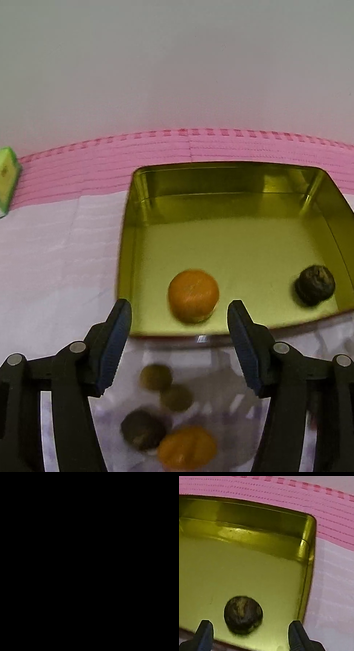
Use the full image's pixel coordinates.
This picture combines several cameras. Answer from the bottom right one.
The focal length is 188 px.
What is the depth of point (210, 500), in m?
0.247
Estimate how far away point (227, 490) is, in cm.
33.6
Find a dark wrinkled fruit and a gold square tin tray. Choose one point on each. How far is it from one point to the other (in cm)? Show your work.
Dark wrinkled fruit: at (243, 614), depth ≈ 17.5 cm
Gold square tin tray: at (239, 517), depth ≈ 26.0 cm
Difference across the image ≈ 12.2 cm
Depth difference = 26.0 - 17.5 = 8.5 cm
Straight-line distance = √(difference across the image² + depth difference²) = √(12.2² + 8.5²) = 14.9 cm
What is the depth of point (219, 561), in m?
0.243
